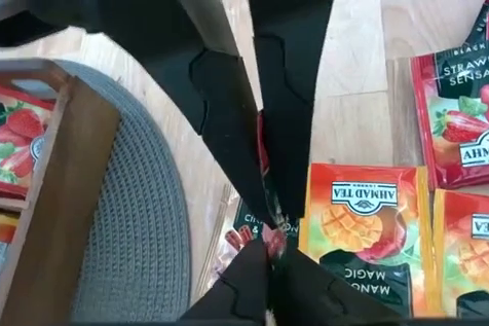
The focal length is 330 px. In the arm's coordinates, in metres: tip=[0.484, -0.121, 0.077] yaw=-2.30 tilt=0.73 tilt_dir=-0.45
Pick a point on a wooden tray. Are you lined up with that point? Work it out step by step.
Wooden tray: at (38, 279)
Spot straight below the gripper: (285, 269)
Offset right in the image ≈ -0.134 m
Offset up in the image ≈ -0.004 m
Image right, in the arm's axes = (cos(yaw), sin(yaw)) = (cos(-2.30), sin(-2.30)) = (-0.666, -0.746)
Image up, in the arm's axes = (-sin(yaw), cos(yaw)) = (0.746, -0.666)
Move = offset right · image right + offset up · image up = -0.134 · (-0.666, -0.746) + (-0.004) · (0.746, -0.666) = (0.086, 0.103) m
Goal = tip + move = (0.484, -0.121) + (0.086, 0.103) = (0.570, -0.018) m
Length of the move = √(0.086² + 0.103²) = 0.134 m
Lined up (within 0.02 m)? 0.134 ≥ 0.02, so no
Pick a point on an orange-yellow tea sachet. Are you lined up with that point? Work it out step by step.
Orange-yellow tea sachet: at (365, 238)
Spot straight below the gripper: (285, 269)
Offset right in the image ≈ 0.040 m
Offset up in the image ≈ 0.013 m
Image right, in the arm's axes = (cos(yaw), sin(yaw)) = (cos(-2.30), sin(-2.30)) = (-0.666, -0.746)
Image up, in the arm's axes = (-sin(yaw), cos(yaw)) = (0.746, -0.666)
Move = offset right · image right + offset up · image up = 0.040 · (-0.666, -0.746) + 0.013 · (0.746, -0.666) = (-0.017, -0.038) m
Goal = tip + move = (0.484, -0.121) + (-0.017, -0.038) = (0.467, -0.159) m
Length of the move = √((-0.017)² + (-0.038)²) = 0.042 m
Lined up (within 0.02 m)? 0.042 ≥ 0.02, so no
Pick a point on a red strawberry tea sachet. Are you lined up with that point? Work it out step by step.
Red strawberry tea sachet: at (486, 82)
Spot straight below the gripper: (285, 269)
Offset right in the image ≈ 0.106 m
Offset up in the image ≈ 0.085 m
Image right, in the arm's axes = (cos(yaw), sin(yaw)) = (cos(-2.30), sin(-2.30)) = (-0.666, -0.746)
Image up, in the arm's axes = (-sin(yaw), cos(yaw)) = (0.746, -0.666)
Move = offset right · image right + offset up · image up = 0.106 · (-0.666, -0.746) + 0.085 · (0.746, -0.666) = (-0.007, -0.136) m
Goal = tip + move = (0.484, -0.121) + (-0.007, -0.136) = (0.477, -0.257) m
Length of the move = √((-0.007)² + (-0.136)²) = 0.136 m
Lined up (within 0.02 m)? 0.136 ≥ 0.02, so no
